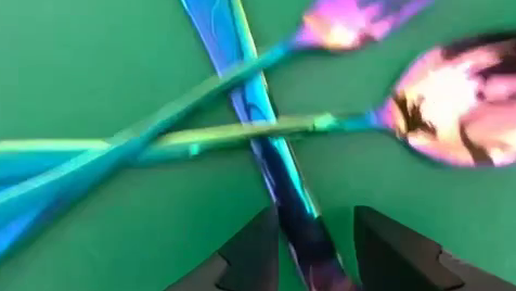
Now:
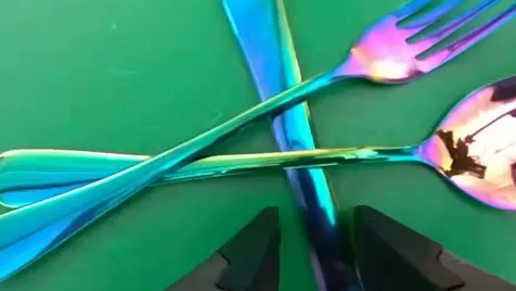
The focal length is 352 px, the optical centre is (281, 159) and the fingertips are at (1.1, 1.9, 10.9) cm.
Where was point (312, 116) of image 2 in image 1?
[271, 89]
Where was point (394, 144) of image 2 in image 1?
[352, 111]
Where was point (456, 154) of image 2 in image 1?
[410, 116]
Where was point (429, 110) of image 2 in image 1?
[383, 74]
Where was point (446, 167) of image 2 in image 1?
[401, 130]
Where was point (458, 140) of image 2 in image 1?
[410, 102]
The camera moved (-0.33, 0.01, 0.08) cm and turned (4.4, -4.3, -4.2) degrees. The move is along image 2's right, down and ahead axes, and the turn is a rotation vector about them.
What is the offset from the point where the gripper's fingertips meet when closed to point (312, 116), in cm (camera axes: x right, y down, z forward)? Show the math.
In image 1: (271, 89)
Lens distortion: small
Without the rotation = (271, 89) rotated by (-4.4, 4.3, 4.2) degrees = (301, 117)
Shift in x = 301 - 312 = -11 px
Pixels from centre = 301 - 281 = 20 px
Depth = (focal length · move right - pixels from centre · move ahead) / shift = (352 · (-0.33) - 20 · 0.08) / (-11) = (-116.16 - 1.6) / (-11) = -117.76 / (-11) = 10.7 cm
Right of the camera = (x - centre x) · depth / focal length = (312 - 281) · 10.7 / 352 = 0.9 cm
Down from the camera = (y - centre y) · depth / focal length = (116 - 159) · 10.7 / 352 = -1.3 cm
From the fingertips = (right, down, depth) - fingertips = (0.9, -1.3, 10.7) - (1.1, 1.9, 10.9) = (-0.2, -3.2, -0.2) cm
Between the fingers? no
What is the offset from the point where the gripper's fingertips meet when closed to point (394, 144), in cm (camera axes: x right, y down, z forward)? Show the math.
In image 1: (352, 111)
Lens distortion: small
Without the rotation = (352, 111) rotated by (-4.4, 4.3, 4.2) degrees = (382, 144)
Shift in x = 382 - 394 = -12 px
Pixels from centre = 382 - 281 = 101 px
Depth = (focal length · move right - pixels from centre · move ahead) / shift = (352 · (-0.33) - 101 · 0.08) / (-12) = (-116.16 - 8.08) / (-12) = -124.24 / (-12) = 10.4 cm
Right of the camera = (x - centre x) · depth / focal length = (394 - 281) · 10.4 / 352 = 3.3 cm
Down from the camera = (y - centre y) · depth / focal length = (144 - 159) · 10.4 / 352 = -0.4 cm
From the fingertips = (right, down, depth) - fingertips = (3.3, -0.4, 10.4) - (1.1, 1.9, 10.9) = (2.2, -2.3, -0.5) cm
Between the fingers? no
